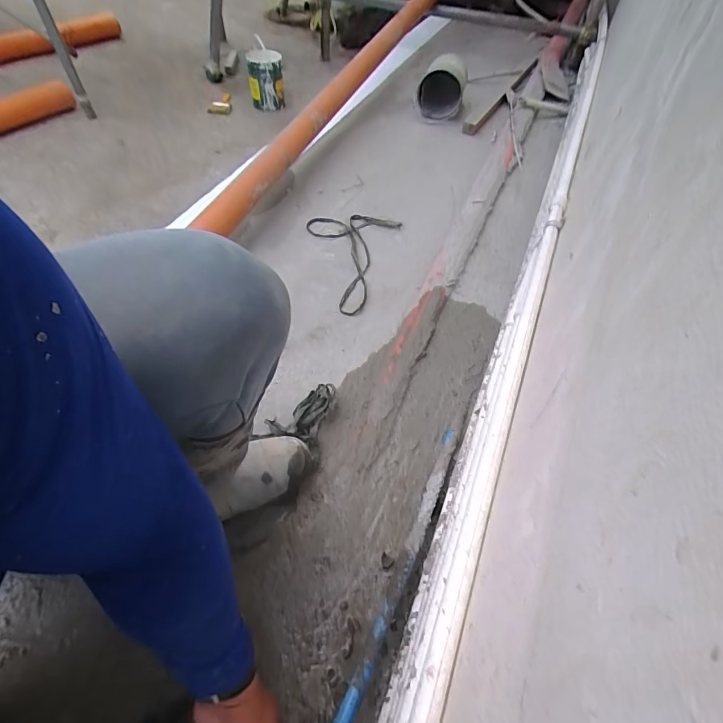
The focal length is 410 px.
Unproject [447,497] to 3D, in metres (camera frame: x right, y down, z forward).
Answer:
(0.142, 0.224, 0.681)

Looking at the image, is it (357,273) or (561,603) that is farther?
(357,273)

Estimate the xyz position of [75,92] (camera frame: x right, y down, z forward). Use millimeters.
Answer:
(-1078, -1014, 1555)

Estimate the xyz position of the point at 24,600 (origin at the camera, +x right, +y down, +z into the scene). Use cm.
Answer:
(-50.6, 35.9, 62.0)

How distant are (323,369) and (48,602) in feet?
1.934

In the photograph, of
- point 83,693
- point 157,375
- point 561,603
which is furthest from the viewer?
point 83,693

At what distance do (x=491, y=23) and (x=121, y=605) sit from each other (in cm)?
290.6

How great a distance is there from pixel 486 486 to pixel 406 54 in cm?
229.0

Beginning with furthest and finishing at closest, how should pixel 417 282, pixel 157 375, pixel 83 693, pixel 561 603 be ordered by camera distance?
pixel 417 282 → pixel 83 693 → pixel 157 375 → pixel 561 603

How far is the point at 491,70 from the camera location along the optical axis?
6.742ft

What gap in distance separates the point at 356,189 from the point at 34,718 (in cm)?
131.3

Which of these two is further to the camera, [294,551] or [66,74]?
[66,74]

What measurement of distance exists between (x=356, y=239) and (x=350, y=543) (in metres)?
0.789

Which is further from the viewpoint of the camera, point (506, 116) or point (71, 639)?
point (506, 116)

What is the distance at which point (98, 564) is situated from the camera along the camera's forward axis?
27.6 centimetres

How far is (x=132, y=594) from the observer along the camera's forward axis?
1.105 ft

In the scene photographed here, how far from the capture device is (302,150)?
4.609 feet

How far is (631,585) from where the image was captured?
0.171 meters

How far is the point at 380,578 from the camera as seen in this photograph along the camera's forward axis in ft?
2.215

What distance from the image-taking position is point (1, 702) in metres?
0.553

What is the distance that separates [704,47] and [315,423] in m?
0.706

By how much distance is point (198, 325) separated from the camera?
13.05 inches

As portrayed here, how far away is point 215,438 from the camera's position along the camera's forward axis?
1.460ft
